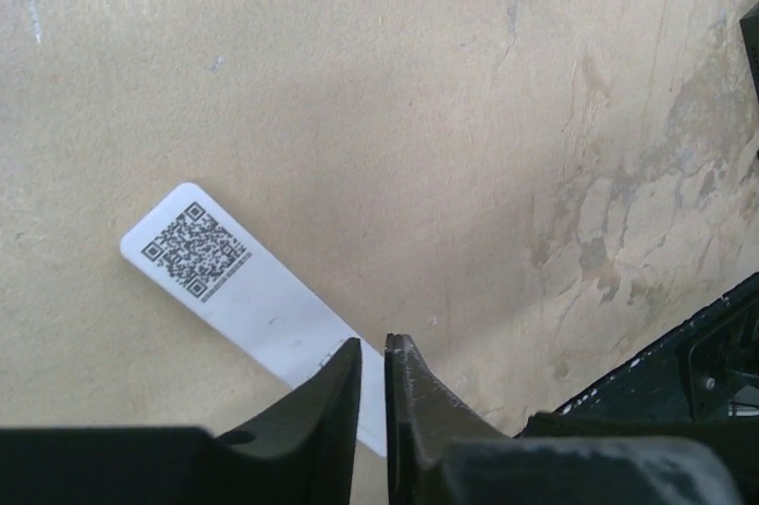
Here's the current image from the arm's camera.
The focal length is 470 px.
1. Work out how far the QR label is from the camera's viewpoint. Measure in cm.
The QR label lies at roughly 16.7 cm from the camera.
2. Width of the QR label please. Measure in cm.
Edge to edge, the QR label spans 2.7 cm.
